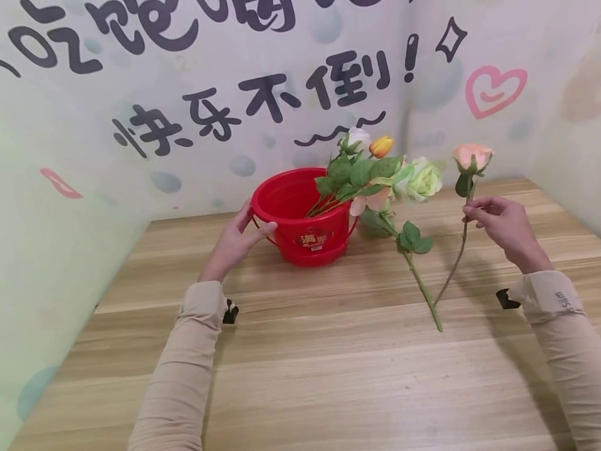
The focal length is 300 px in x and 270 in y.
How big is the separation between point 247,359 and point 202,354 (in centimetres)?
10.8

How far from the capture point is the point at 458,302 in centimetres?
49.3

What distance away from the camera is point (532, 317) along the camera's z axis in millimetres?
356

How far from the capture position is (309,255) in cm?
57.1

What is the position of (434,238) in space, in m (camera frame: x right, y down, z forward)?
(0.287, 0.031, 0.620)

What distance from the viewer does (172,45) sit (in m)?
0.520

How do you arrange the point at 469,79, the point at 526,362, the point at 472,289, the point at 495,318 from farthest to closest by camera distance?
the point at 469,79
the point at 472,289
the point at 495,318
the point at 526,362

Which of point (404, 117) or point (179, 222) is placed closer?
point (404, 117)

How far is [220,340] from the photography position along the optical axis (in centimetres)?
51.6

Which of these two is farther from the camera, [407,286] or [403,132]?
[403,132]

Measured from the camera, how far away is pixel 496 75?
58.2 centimetres

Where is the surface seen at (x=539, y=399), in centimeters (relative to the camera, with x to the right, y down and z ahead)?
(31.2, 25.2, 36.8)

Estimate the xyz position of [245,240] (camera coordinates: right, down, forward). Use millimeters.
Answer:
(-89, 26, 494)

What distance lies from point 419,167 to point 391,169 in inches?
2.31

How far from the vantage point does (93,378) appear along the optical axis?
489mm

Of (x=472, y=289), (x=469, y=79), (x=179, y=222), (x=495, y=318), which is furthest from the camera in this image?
(x=179, y=222)

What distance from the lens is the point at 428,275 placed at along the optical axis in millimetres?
539

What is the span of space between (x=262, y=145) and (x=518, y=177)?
26.40 inches

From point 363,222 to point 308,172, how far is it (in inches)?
6.88

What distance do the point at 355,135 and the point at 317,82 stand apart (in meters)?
0.130

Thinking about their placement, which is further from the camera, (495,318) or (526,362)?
(495,318)

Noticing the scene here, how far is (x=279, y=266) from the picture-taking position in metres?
0.631

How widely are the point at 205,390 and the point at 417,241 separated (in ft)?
1.533
